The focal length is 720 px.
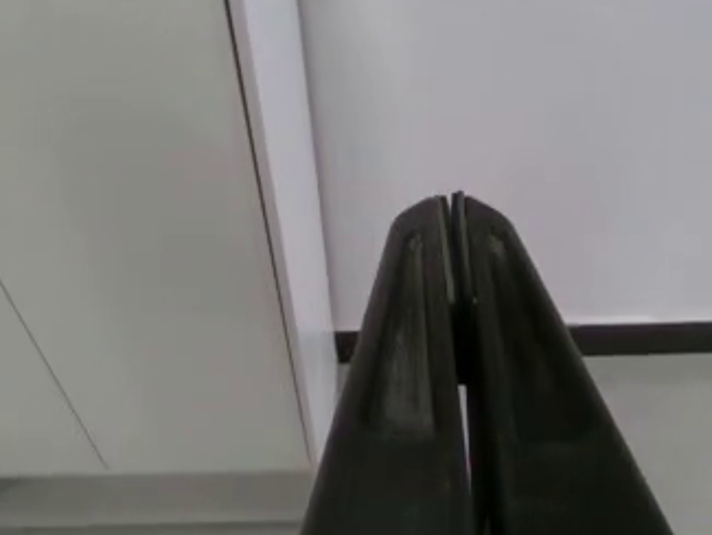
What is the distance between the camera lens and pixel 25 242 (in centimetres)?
75.6

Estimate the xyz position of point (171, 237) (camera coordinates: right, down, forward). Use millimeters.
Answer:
(-188, -31, 750)

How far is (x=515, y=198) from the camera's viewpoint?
1.106 meters

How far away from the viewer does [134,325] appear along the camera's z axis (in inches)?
33.49

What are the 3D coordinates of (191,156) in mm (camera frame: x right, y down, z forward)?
(-152, -104, 678)

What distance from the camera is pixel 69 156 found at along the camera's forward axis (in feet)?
2.225

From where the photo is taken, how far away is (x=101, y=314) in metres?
0.835

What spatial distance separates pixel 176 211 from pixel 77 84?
155 millimetres

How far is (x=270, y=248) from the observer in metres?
0.759

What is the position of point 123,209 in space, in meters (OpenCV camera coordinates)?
(-0.229, -0.058, 0.724)

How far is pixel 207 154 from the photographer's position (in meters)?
0.676

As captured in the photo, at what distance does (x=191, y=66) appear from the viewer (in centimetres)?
61.1

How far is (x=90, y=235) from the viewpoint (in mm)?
748
